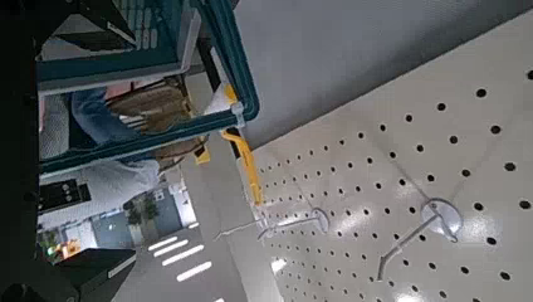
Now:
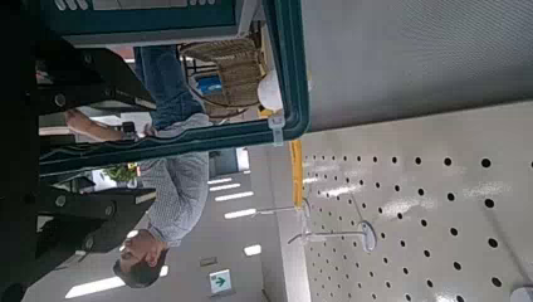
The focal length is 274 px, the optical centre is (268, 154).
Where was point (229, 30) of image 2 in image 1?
[171, 67]
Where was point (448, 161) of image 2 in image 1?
[361, 135]
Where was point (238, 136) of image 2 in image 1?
[211, 122]
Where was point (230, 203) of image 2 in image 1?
[180, 264]
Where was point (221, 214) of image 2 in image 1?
[173, 277]
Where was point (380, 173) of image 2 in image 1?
[317, 162]
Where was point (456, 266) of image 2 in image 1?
[387, 211]
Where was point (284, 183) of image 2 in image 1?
[235, 223]
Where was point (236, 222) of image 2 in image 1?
[191, 281]
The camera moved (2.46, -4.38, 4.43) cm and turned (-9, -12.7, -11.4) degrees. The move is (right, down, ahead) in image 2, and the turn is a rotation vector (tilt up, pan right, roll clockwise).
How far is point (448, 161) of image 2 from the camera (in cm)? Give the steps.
In image 1: (361, 135)
Lens distortion: small
With the camera's turn undone = (361, 135) rotated by (9, 12.7, 11.4) degrees = (445, 114)
Parallax in y = 114 - 161 = -47 px
Pixels from centre = 114 - 154 = -40 px
Depth = (focal length * move down - pixels from centre * move ahead) / parallax = (274 * (-4.38) - (-40) * 4.43) / (-47) = (-1200.12 - (-177.2)) / (-47) = -1022.92 / (-47) = 21.8 cm
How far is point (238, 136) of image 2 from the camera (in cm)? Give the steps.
In image 1: (211, 122)
Lens distortion: small
With the camera's turn undone = (211, 122) rotated by (9, 12.7, 11.4) degrees = (283, 73)
Parallax in y = 73 - 136 = -63 px
Pixels from centre = 73 - 154 = -81 px
Depth = (focal length * move down - pixels from centre * move ahead) / parallax = (274 * (-4.38) - (-81) * 4.43) / (-63) = (-1200.12 - (-358.83)) / (-63) = -841.29 / (-63) = 13.4 cm
